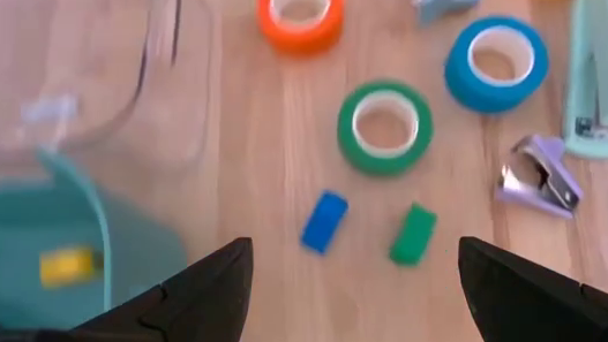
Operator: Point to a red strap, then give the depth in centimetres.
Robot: I don't see the red strap anywhere in the frame.
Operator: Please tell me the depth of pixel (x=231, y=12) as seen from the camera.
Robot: 29.7 cm
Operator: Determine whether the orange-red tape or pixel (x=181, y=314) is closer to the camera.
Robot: Pixel (x=181, y=314)
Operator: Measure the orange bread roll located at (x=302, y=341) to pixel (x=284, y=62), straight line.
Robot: I'd need a view that shows the orange bread roll, and this one doesn't.
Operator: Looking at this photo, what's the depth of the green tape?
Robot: 26.0 cm
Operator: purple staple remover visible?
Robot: Yes
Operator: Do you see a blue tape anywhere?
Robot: Yes
